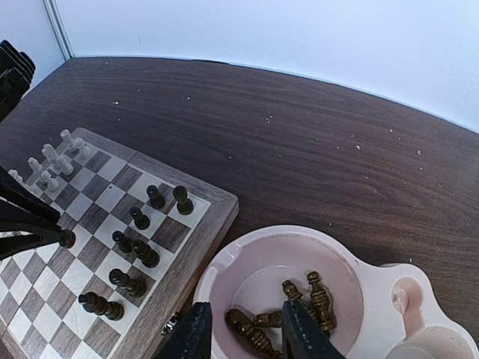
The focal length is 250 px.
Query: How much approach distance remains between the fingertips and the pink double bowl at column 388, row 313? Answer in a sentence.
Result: Counting only the direction the gripper points, the pink double bowl at column 388, row 313 is ahead of the jaw tips by 40 millimeters.
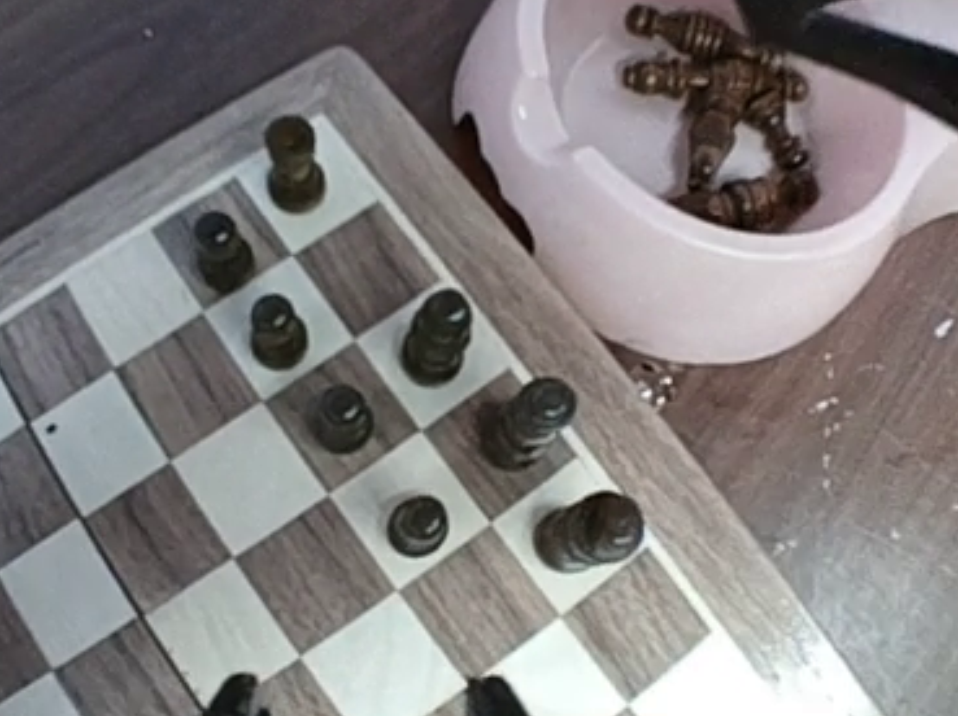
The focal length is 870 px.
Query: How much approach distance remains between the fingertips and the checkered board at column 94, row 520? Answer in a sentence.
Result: Counting only the direction the gripper points, the checkered board at column 94, row 520 is ahead of the jaw tips by 106 millimeters.
